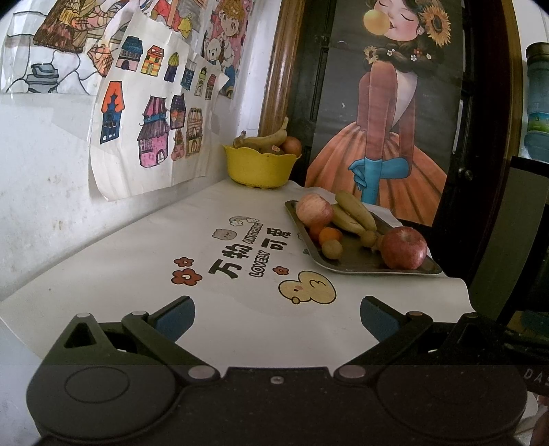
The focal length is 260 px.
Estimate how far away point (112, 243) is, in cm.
27.7
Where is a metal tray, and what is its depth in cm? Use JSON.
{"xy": [361, 254], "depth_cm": 38.2}
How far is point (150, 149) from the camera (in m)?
0.357
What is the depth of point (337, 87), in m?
0.895
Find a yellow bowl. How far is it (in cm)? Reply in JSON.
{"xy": [250, 167], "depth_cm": 63.2}
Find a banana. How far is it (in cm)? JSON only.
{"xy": [260, 143], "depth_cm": 66.1}
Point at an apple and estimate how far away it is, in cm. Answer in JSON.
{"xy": [403, 248], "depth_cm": 30.0}
